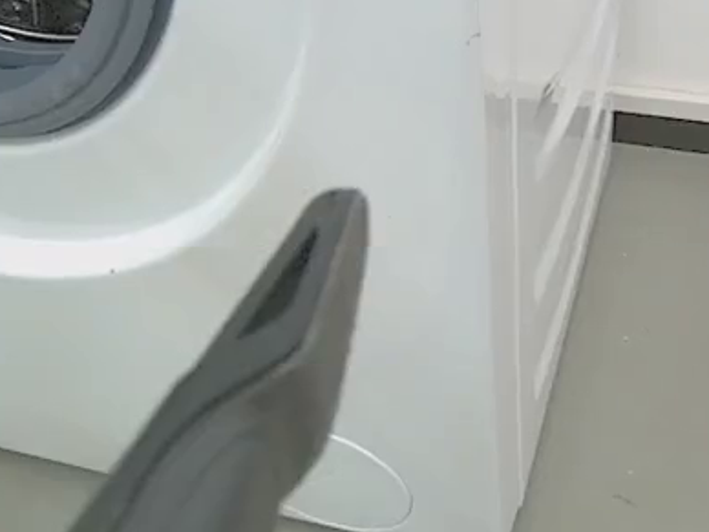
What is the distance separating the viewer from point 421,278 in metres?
0.433

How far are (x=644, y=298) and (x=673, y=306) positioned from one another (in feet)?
0.088

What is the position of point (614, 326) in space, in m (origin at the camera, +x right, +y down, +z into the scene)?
(0.224, 0.054, 0.767)

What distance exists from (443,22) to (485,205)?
90 millimetres

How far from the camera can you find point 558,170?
58.1cm

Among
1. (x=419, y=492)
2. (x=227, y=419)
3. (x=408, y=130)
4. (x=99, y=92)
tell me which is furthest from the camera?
(x=419, y=492)

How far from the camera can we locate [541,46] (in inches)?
17.59

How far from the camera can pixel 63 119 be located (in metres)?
0.477

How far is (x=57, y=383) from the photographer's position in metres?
0.628

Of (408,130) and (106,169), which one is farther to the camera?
(106,169)

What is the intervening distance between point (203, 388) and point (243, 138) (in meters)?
0.359

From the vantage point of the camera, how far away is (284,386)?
87 millimetres

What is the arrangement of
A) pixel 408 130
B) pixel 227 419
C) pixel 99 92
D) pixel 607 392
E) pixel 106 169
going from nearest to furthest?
pixel 227 419 → pixel 408 130 → pixel 99 92 → pixel 106 169 → pixel 607 392

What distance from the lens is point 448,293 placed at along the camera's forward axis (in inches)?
17.10

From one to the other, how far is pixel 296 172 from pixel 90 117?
0.129 meters

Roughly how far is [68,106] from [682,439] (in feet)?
1.607

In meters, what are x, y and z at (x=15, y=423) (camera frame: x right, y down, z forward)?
(-0.232, 0.107, 0.693)

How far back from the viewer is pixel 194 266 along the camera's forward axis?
48.7 centimetres

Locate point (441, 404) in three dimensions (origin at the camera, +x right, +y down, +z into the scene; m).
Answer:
(0.047, 0.075, 0.498)

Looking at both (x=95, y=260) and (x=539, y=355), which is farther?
(x=539, y=355)

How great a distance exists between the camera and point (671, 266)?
2.651ft

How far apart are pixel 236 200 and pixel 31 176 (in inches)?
5.64
